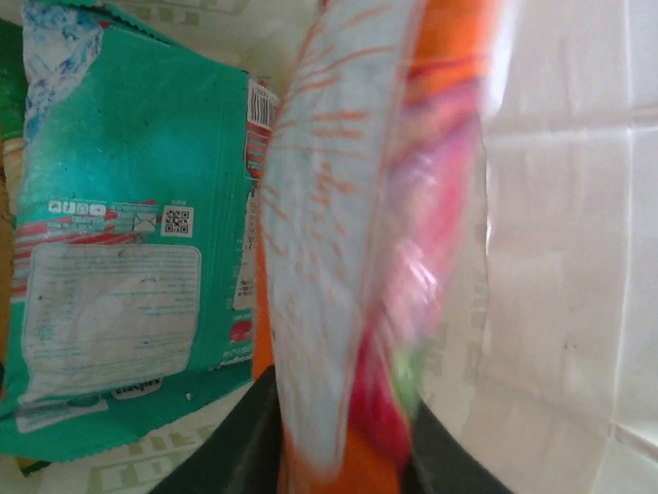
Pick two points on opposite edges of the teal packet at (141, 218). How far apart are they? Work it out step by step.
True span: about 15.4 cm
Edge pixels: (128, 442), (152, 31)
Span in pixels = sqrt((152 - 128)^2 + (442 - 31)^2) = 412 px
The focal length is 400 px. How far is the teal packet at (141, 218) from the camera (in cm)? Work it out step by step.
Depth = focal length * true span / span in pixels = 400 * 15.4 / 412 = 15.0 cm
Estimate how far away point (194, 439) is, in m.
0.199
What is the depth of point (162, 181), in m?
0.151
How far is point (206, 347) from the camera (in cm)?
17.6
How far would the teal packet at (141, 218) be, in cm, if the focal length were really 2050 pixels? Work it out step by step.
Depth = focal length * true span / span in pixels = 2050 * 15.4 / 412 = 76.6 cm
